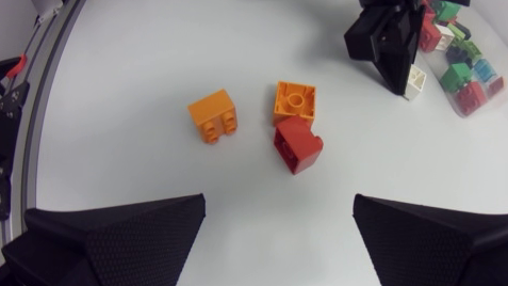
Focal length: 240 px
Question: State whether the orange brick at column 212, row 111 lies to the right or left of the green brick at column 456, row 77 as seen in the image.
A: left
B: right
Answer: A

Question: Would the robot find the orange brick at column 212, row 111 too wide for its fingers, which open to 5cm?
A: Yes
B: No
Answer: B

